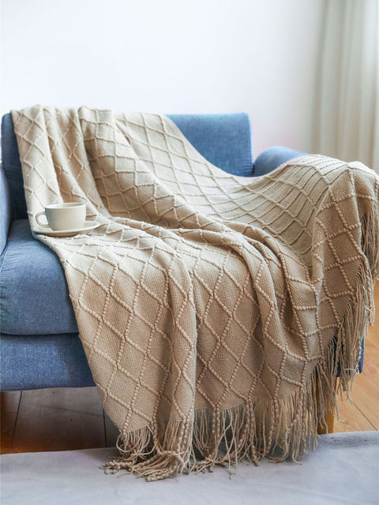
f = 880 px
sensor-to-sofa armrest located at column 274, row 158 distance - 8.1 feet
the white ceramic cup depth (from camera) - 6.7 feet
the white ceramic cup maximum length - 0.4 feet
